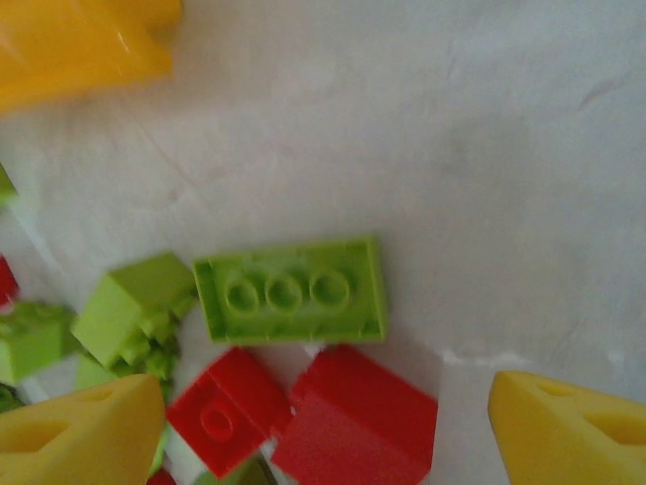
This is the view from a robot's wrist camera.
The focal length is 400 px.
Counting only the direction the gripper points, the upturned lime green brick located at (293, 291) is ahead of the jaw tips by 0.043 m.
In the wrist camera image, the vertical offset of the orange bin located at (81, 40) from the gripper's pointing line is 0.075 m up.
Lining my fingers up with the orange bin located at (81, 40) takes a sideways move of 0.065 m to the left.
The arm's lateral step to align the jaws with the upturned lime green brick located at (293, 291) is 0.010 m to the left.
